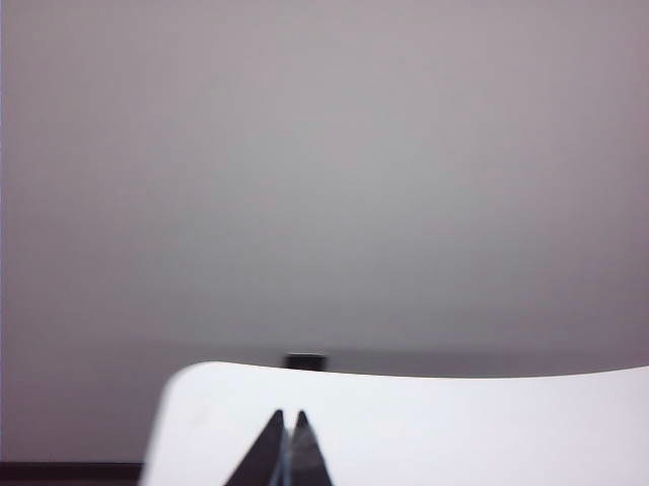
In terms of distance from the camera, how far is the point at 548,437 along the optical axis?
1.702 feet

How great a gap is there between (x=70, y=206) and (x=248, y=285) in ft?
1.056

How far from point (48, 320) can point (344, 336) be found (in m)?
0.565

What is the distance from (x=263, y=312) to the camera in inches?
35.28

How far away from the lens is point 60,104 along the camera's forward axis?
663 millimetres

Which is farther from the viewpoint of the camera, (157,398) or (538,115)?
(157,398)

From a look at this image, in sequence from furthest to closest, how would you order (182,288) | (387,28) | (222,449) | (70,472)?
(70,472) > (182,288) > (387,28) > (222,449)

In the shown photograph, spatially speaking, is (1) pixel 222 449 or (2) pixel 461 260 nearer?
(1) pixel 222 449

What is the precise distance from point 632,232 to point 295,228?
0.624 meters

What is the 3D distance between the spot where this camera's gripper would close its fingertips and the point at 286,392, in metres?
0.446

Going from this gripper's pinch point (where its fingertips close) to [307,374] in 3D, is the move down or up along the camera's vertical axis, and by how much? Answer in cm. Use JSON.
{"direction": "down", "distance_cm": 11.8}

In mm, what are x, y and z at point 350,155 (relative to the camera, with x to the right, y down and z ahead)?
(28, -145, 747)

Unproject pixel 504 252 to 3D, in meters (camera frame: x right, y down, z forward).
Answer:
(0.321, 0.016, 0.865)

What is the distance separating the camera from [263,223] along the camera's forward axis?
79.8 cm

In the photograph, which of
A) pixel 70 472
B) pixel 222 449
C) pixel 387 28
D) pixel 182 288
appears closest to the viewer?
pixel 222 449

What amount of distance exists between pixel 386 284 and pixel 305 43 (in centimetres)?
45.1

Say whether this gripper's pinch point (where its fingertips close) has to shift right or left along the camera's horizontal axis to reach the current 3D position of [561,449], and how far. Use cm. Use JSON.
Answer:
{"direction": "right", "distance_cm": 26.0}

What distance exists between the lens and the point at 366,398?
531mm

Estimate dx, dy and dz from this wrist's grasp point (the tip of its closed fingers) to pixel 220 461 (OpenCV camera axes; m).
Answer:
(-0.096, 0.165, 0.337)

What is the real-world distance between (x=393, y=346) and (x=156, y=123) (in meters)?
0.619

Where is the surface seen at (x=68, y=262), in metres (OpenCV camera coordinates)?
(-0.463, 0.032, 0.809)

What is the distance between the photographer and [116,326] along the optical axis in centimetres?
89.1

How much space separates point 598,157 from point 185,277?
29.63 inches

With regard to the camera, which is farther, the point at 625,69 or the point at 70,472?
the point at 70,472

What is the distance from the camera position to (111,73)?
2.121 ft

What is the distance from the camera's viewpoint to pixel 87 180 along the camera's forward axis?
73.2cm

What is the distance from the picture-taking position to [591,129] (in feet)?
2.486
